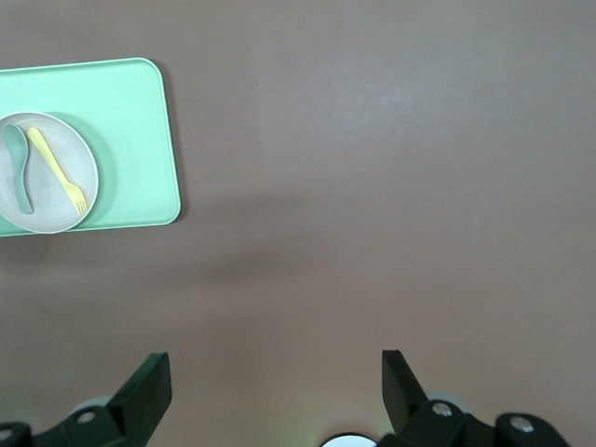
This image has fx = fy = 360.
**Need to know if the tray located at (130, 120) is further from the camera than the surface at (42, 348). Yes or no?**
no

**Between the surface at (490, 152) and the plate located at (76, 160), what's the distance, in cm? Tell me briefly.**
About 67.5 centimeters.

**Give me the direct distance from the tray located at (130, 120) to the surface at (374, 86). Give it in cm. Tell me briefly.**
~39.3 centimeters

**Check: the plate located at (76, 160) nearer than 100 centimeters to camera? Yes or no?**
yes

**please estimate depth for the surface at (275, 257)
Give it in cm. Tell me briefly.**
Close to 62.3 centimeters.

